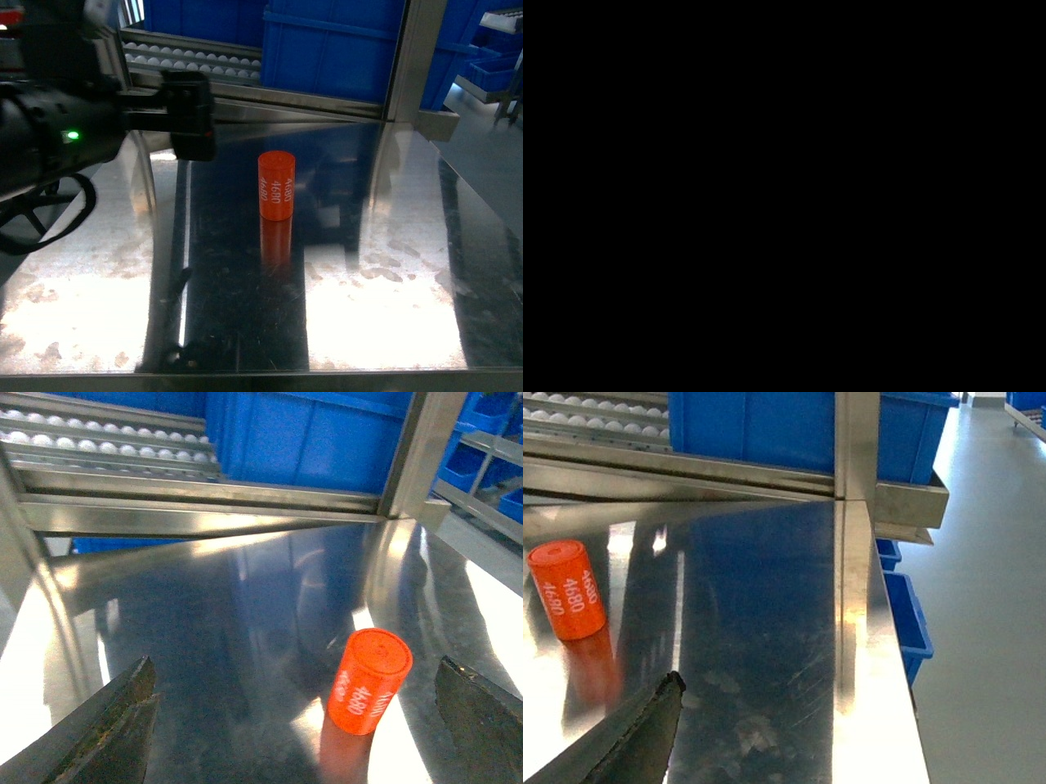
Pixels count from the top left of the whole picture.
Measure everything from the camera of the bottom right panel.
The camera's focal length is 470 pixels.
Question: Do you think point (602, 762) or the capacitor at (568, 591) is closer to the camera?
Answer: Point (602, 762) is nearer.

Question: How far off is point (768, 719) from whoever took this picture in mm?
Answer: 368 mm, roughly.

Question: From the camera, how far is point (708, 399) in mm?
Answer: Maybe 776 mm.

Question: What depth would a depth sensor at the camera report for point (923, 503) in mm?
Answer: Around 788 mm.

